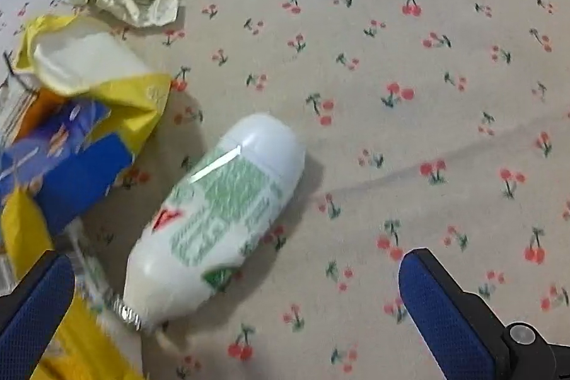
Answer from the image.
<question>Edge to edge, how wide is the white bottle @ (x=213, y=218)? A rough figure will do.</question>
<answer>2 in</answer>
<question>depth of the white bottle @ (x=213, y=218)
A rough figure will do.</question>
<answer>7 in</answer>
